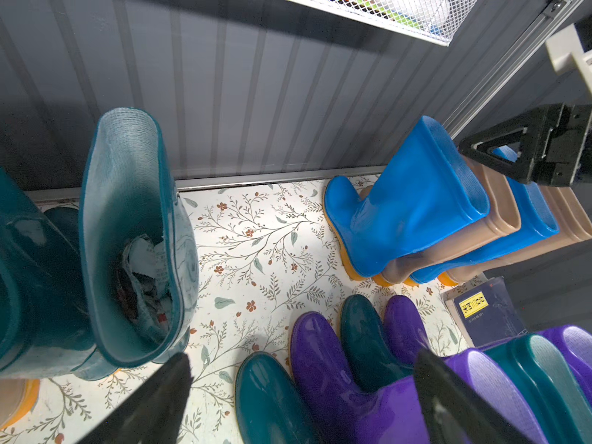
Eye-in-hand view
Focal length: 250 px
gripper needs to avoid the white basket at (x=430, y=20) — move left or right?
left
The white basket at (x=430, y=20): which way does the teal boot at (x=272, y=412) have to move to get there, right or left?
right
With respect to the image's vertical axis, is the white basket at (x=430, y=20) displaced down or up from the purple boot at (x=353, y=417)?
up
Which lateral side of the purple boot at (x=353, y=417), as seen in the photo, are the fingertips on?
left
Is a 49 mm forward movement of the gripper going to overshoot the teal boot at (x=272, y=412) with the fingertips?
no
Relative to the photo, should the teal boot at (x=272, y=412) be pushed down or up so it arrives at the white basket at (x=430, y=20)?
up
